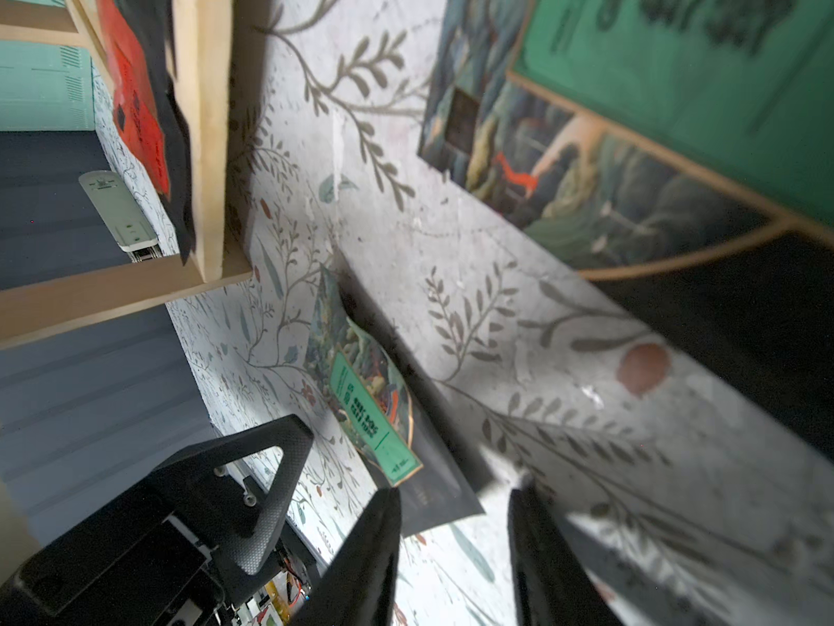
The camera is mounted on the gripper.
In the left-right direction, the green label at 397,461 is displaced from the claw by 2cm to the left.
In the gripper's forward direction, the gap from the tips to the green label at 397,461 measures 3cm.
